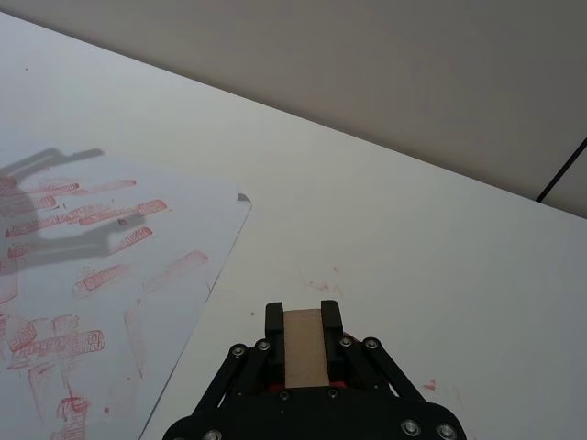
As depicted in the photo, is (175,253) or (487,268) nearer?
(175,253)

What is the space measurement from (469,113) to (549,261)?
138mm

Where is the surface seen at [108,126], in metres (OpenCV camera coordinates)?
(-0.167, -0.086, 0.327)

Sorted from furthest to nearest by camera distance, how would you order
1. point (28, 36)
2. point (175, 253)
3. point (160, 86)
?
point (28, 36)
point (160, 86)
point (175, 253)

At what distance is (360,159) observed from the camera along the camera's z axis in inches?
13.42

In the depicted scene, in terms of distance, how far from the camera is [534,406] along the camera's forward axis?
0.674ft

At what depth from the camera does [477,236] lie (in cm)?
28.9

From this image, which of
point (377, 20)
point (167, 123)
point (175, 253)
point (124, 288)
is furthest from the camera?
point (167, 123)

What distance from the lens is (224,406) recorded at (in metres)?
0.107

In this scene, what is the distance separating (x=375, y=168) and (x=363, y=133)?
5.6 centimetres

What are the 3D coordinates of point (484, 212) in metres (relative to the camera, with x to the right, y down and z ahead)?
(0.165, -0.007, 0.309)

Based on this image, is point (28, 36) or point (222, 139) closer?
point (222, 139)

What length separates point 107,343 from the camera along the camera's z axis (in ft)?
0.649

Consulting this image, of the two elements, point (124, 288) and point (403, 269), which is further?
point (403, 269)

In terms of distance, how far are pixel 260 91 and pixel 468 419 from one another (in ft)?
1.141

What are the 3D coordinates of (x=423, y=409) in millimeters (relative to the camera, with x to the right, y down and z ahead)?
(37, 54, 102)

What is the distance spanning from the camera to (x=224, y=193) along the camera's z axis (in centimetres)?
28.8

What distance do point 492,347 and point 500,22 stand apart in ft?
0.757

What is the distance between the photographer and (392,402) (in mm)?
105

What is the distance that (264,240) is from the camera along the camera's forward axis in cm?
26.2

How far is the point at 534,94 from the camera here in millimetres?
282

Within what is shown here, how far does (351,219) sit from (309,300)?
83 mm

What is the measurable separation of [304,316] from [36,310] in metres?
0.159
